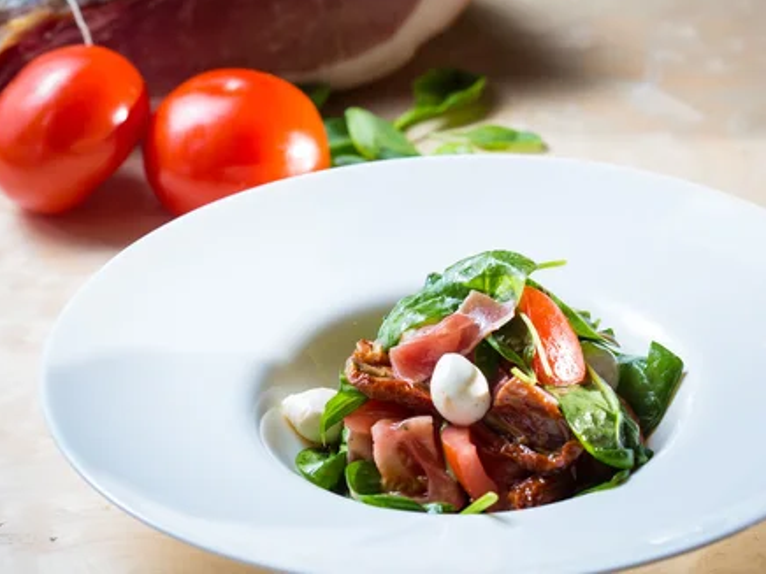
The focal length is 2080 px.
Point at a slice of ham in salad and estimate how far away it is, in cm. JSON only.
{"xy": [448, 336], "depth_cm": 70.0}
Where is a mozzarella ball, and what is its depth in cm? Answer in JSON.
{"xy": [459, 390], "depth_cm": 68.0}
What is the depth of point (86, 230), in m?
0.941
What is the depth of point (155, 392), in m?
0.699
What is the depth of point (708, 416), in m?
0.683
